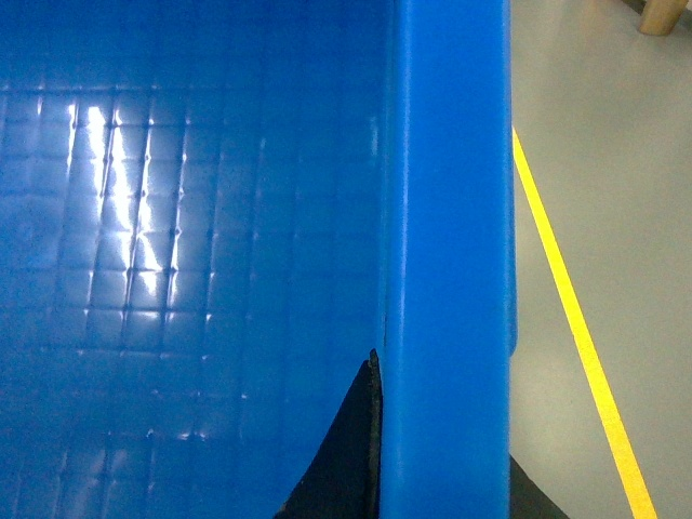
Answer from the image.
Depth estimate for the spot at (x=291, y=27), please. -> 236 mm.
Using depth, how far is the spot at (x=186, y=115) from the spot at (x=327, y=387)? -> 167 mm.
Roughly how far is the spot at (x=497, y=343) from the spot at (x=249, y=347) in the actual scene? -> 172 mm.
